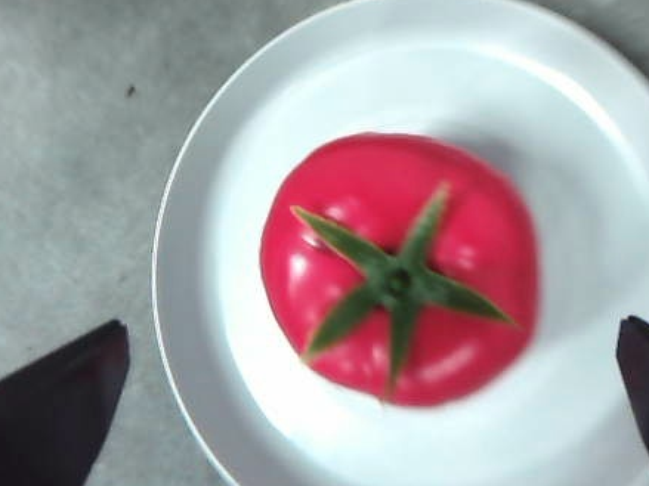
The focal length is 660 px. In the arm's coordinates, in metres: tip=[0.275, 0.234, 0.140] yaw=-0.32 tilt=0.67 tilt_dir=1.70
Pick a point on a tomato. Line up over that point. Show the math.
Tomato: at (401, 268)
Going straight down, the gripper lands at: (436, 337)
Gap right in the image ≈ -0.008 m
Gap up in the image ≈ 0.016 m
Image right, in the arm's axes = (cos(yaw), sin(yaw)) = (cos(-0.32), sin(-0.32)) = (0.949, -0.315)
Image up, in the arm's axes = (-sin(yaw), cos(yaw)) = (0.315, 0.949)
Move = gap right * image right + gap up * image up = -0.008 * (0.949, -0.315) + 0.016 * (0.315, 0.949) = (-0.003, 0.018) m
New position = tip + move = (0.275, 0.234) + (-0.003, 0.018) = (0.272, 0.252) m
Distance to move = sqrt((-0.003)^2 + 0.018^2) = 0.018 m
Lined up already (within 0.02 m)? 0.018 < 0.02, so yes
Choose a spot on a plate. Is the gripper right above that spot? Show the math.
Plate: at (191, 211)
Going straight down, the gripper lands at: (436, 337)
Gap right in the image ≈ -0.103 m
Gap up in the image ≈ 0.044 m
Image right, in the arm's axes = (cos(yaw), sin(yaw)) = (cos(-0.32), sin(-0.32)) = (0.949, -0.315)
Image up, in the arm's axes = (-sin(yaw), cos(yaw)) = (0.315, 0.949)
Move = gap right * image right + gap up * image up = -0.103 * (0.949, -0.315) + 0.044 * (0.315, 0.949) = (-0.084, 0.074) m
New position = tip + move = (0.275, 0.234) + (-0.084, 0.074) = (0.191, 0.308) m
Distance to move = sqrt((-0.084)^2 + 0.074^2) = 0.112 m
Lined up (within 0.02 m)? 0.112 >= 0.02, so no
